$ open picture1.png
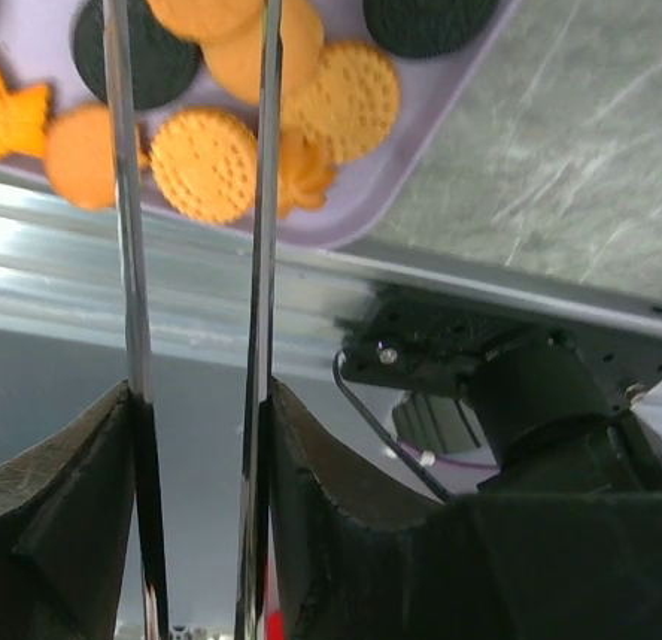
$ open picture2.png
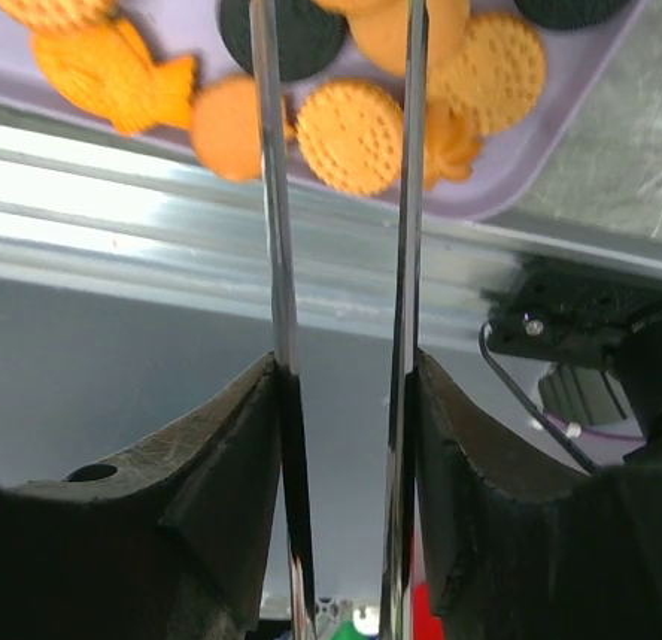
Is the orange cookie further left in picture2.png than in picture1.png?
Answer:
no
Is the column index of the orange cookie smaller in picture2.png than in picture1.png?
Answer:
no
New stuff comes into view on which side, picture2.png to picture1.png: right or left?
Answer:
right
